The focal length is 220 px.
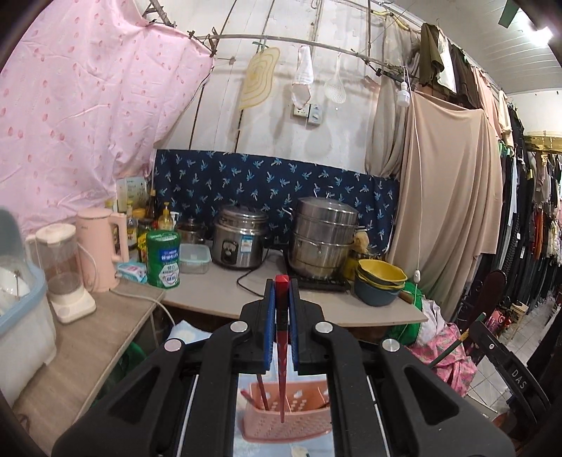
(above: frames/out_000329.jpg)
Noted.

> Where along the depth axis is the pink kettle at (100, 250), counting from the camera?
0.464 m
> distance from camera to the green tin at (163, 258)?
0.630 m
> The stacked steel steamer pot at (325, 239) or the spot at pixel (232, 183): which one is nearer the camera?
the stacked steel steamer pot at (325, 239)
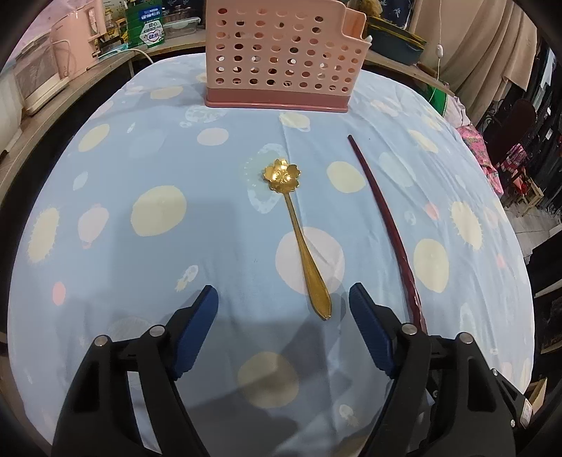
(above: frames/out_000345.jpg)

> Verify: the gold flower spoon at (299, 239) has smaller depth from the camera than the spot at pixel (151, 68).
yes
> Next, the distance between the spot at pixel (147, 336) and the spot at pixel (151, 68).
0.497 m
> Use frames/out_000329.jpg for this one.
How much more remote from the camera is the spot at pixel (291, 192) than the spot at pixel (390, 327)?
0.257 m
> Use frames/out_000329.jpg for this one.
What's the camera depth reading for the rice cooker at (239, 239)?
0.890 m
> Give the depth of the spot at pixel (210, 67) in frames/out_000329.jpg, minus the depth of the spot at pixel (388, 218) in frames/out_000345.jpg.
0.827 m
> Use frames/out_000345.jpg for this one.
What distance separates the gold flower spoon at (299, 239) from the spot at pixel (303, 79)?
0.184 m
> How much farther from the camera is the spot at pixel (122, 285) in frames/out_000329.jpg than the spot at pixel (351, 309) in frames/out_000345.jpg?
0.442 m
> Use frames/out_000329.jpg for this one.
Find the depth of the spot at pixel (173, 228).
1.003 m
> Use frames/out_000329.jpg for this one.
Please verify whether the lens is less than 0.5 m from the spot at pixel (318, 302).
no
